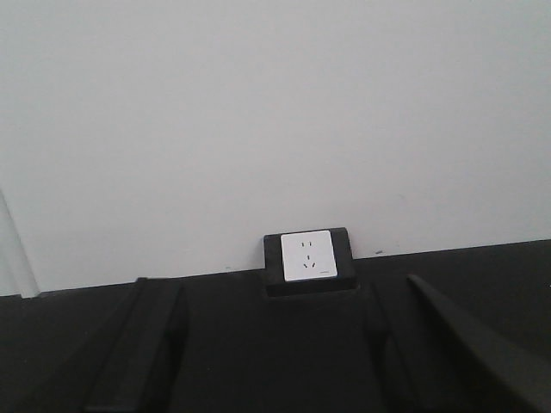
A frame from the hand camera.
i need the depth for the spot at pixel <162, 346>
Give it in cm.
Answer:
9.3 centimetres
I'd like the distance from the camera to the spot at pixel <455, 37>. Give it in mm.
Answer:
637 millimetres
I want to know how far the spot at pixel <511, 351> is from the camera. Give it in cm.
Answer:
7.8 centimetres
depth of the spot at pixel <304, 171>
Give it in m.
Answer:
0.712 metres
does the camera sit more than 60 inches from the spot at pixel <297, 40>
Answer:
no
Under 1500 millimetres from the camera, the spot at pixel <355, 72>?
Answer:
yes
